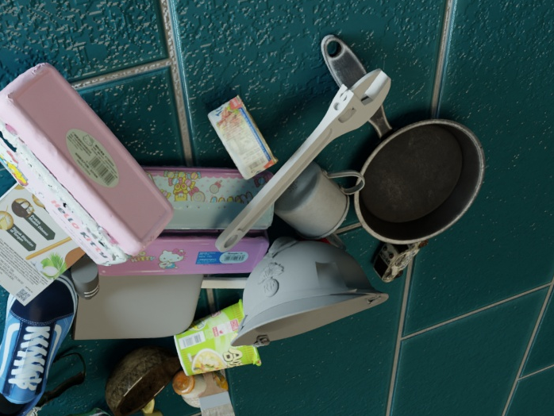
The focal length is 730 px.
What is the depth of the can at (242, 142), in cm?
80.9
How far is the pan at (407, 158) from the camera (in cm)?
92.7
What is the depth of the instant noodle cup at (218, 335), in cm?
104.8
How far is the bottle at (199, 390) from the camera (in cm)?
111.1
